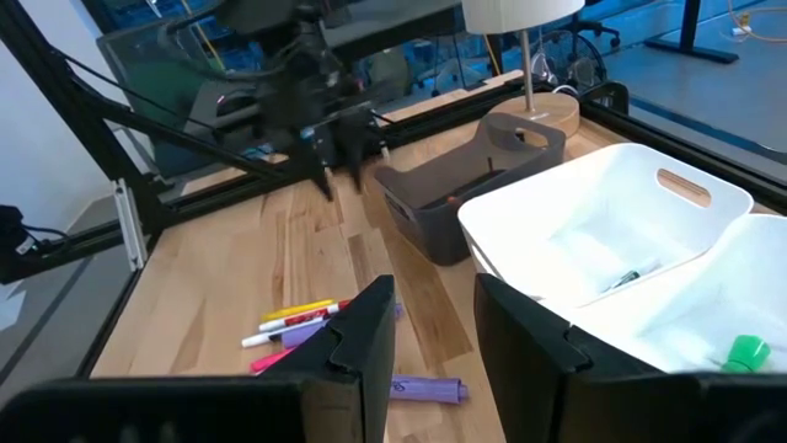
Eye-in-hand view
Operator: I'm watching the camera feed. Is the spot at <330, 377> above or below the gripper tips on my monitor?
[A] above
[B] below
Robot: [B]
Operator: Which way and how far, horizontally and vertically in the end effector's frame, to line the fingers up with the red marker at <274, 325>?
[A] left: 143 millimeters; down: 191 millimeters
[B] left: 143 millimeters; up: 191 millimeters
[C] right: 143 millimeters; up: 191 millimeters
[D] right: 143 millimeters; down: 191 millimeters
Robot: [A]
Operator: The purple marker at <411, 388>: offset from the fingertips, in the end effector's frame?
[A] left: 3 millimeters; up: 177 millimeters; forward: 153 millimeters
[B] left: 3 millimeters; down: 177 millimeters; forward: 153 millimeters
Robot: [B]
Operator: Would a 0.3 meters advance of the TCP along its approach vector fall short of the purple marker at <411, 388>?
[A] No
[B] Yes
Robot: [A]
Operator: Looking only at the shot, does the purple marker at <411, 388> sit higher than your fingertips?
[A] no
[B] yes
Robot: [A]
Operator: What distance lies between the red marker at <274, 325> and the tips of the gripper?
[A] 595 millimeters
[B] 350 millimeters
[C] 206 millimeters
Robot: [B]
